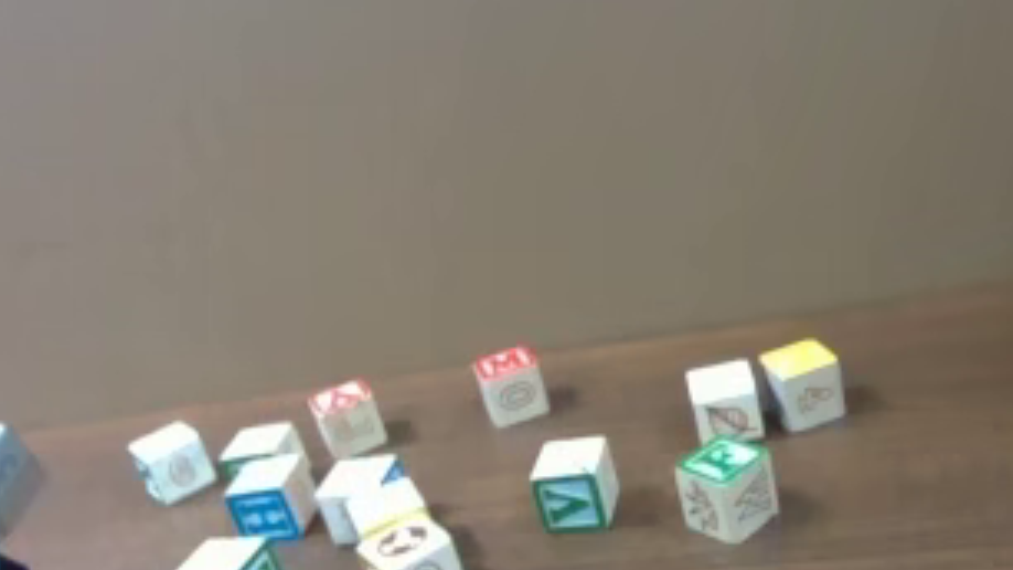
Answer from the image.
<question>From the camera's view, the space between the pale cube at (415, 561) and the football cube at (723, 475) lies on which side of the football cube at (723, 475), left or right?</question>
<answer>Left</answer>
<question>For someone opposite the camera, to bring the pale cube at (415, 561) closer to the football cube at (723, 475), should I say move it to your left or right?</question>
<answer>Left</answer>
